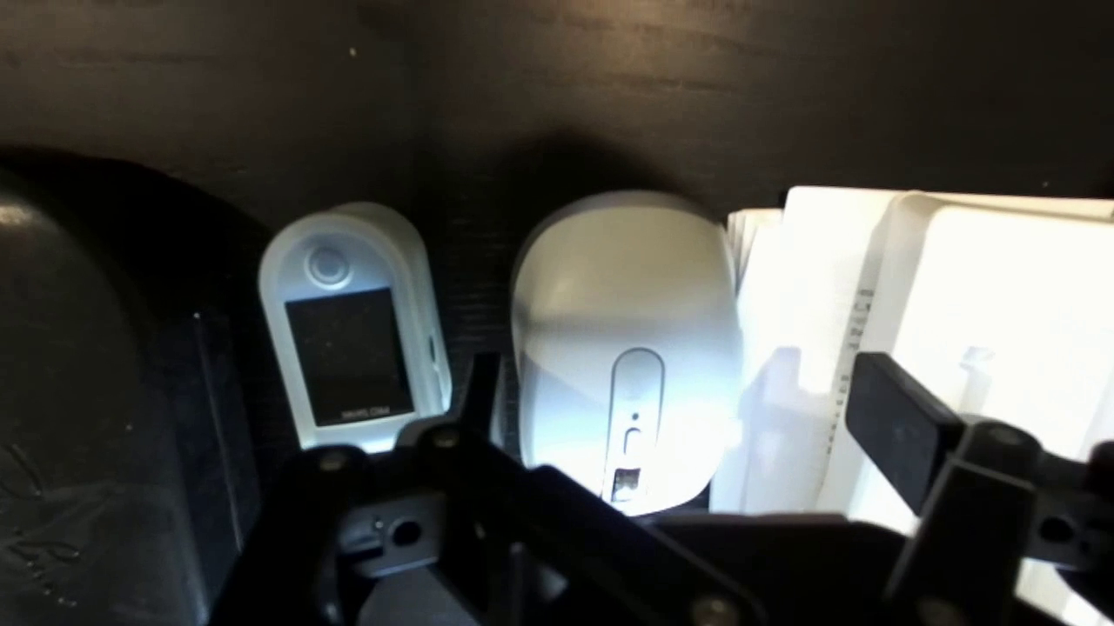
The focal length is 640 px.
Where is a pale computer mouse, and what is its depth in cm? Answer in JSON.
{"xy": [624, 318], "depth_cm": 15.4}
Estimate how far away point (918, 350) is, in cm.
17.7
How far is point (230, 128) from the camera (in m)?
0.167
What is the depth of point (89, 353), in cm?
13.9
